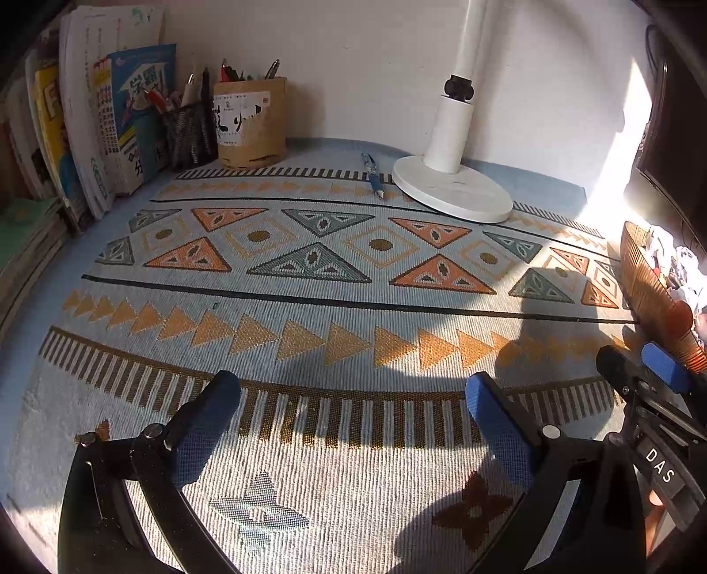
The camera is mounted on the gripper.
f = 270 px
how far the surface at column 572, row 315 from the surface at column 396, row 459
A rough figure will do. ~8 inches.
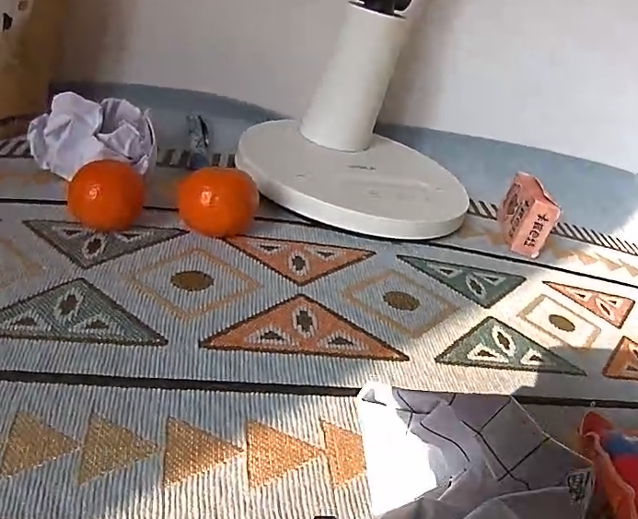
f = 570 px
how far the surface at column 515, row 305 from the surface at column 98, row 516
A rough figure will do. ~9 inches.
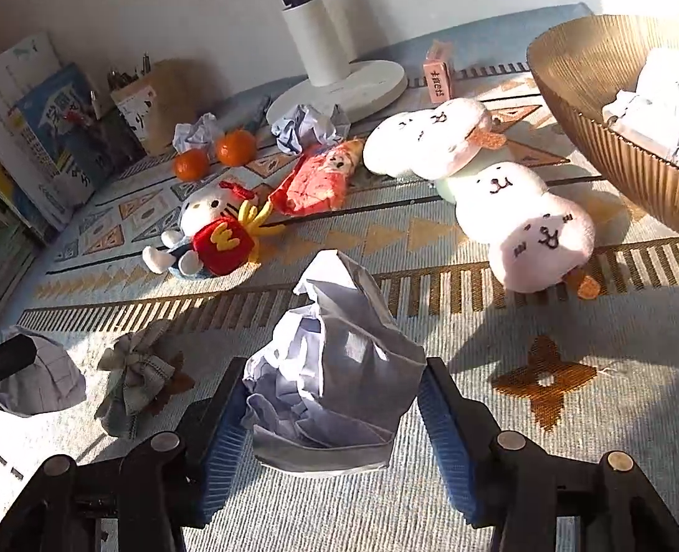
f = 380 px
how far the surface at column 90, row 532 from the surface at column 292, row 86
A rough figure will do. ~20 inches.
